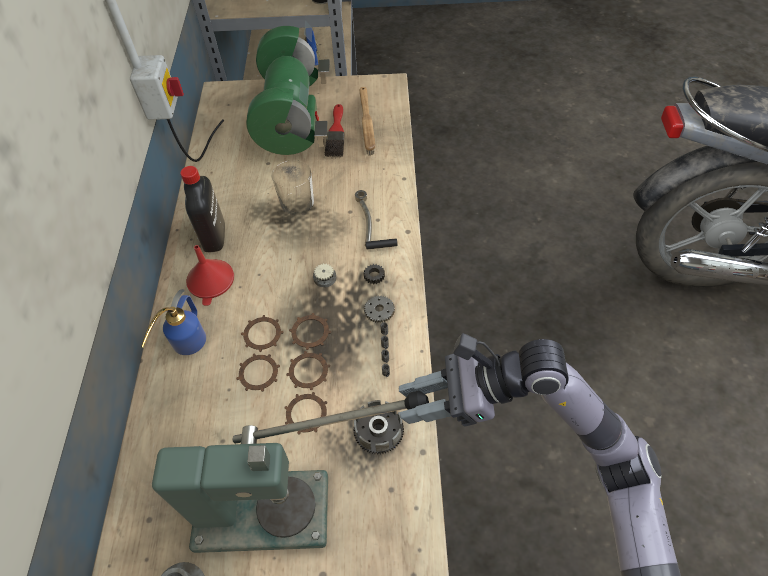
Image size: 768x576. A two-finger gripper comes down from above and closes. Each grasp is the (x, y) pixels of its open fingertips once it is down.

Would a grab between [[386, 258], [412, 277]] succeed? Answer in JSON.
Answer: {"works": false, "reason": "misses"}

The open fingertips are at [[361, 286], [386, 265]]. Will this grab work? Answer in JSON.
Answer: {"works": true}

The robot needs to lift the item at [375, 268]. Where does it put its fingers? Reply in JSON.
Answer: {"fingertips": [[358, 277], [389, 275]]}

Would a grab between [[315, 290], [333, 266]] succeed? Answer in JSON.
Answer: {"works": true}

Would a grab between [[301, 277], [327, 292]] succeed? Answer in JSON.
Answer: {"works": false, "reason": "slips"}

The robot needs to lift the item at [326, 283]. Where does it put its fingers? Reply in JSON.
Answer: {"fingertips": [[309, 281], [339, 275]]}

